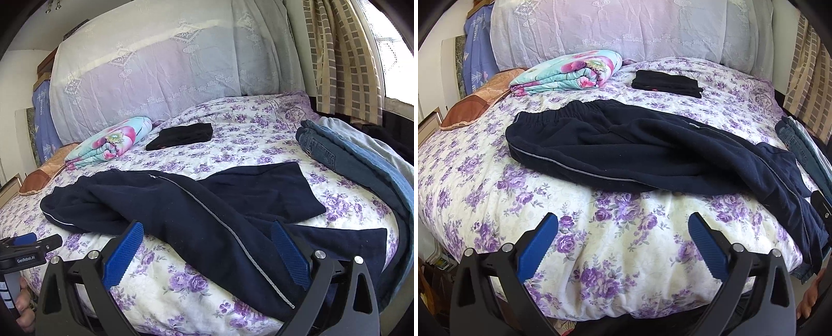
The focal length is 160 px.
<question>What margin of depth does the folded floral quilt at column 568, row 72 have over the bed at column 599, row 248, in mm? Leave out the unit.</question>
<answer>342</answer>
<question>Let me know the depth of the folded black garment at column 666, row 84. Give it in mm. Leave out the unit.</question>
<answer>559</answer>
<question>How far does the spot at column 650, row 233 lie from the point of view of this shot, in mm? Leave out the unit.</question>
<answer>154</answer>
<question>Guess how far the spot at column 616, row 116 is from the lens. Give it in mm. Leave out the unit.</question>
<answer>304</answer>
<question>At what distance from the camera does the spot at column 693, row 92 appear, in mm? Leave out the unit.</question>
<answer>540</answer>
<question>camera to the spot at column 549, row 95 distance pls
Give it in mm. Leave out the unit.</question>
<answer>478</answer>
<question>What is the distance between the folded floral quilt at column 568, row 72 and the folded black garment at column 666, row 84, measured point to point, in mm? Leave out the unit.</question>
<answer>386</answer>
<question>Estimate the true distance between the spot at column 527, row 228 and the bed at column 599, row 248. Give it in mm. Leave out the unit.</question>
<answer>81</answer>
